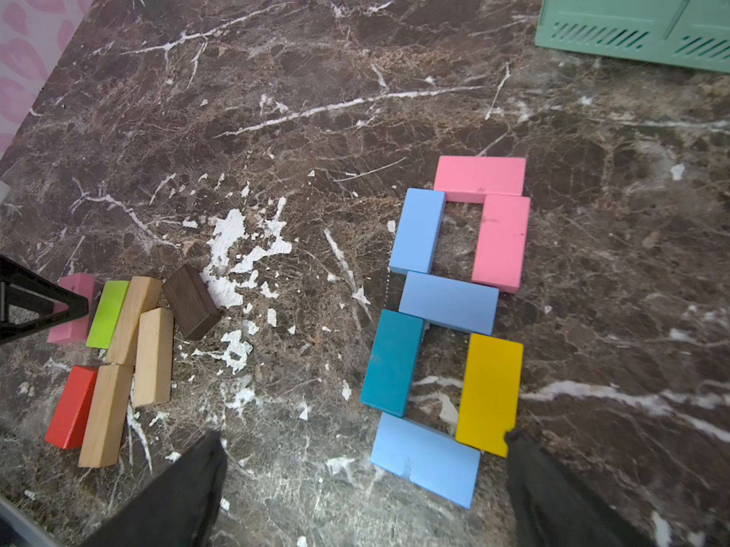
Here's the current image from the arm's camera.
Quick one: the spot at pixel [396, 376] or the red block at [72, 406], which is farther out from the camera?
A) the spot at pixel [396, 376]
B) the red block at [72, 406]
B) the red block at [72, 406]

Would you say the dark brown block at [191, 303] or the bottom light blue block at [425, 467] is farther from the camera?
A) the bottom light blue block
B) the dark brown block
B) the dark brown block

Which is further off, the spot at pixel [408, 43] or the spot at pixel [137, 366]?
A) the spot at pixel [137, 366]
B) the spot at pixel [408, 43]
B) the spot at pixel [408, 43]

